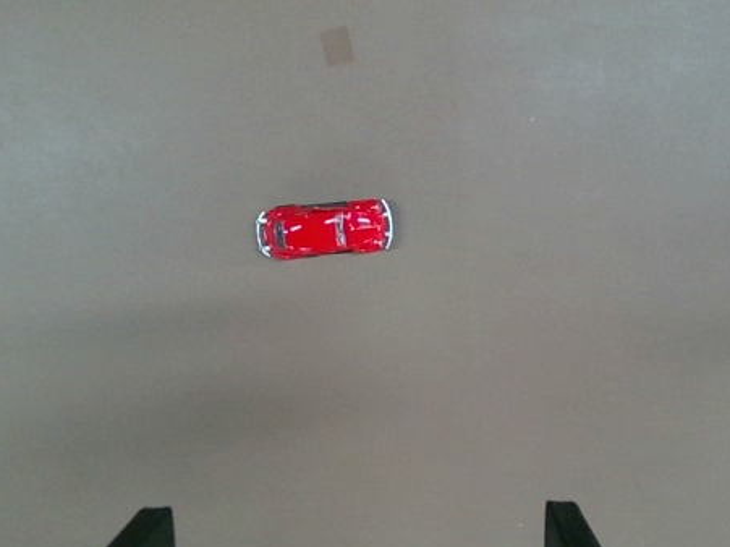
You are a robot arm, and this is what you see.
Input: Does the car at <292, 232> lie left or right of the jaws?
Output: Left
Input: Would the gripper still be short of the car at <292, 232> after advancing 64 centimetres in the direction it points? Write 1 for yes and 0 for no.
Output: 0
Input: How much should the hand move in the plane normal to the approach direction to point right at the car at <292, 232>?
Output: Left 8.3 centimetres, up 6.9 centimetres
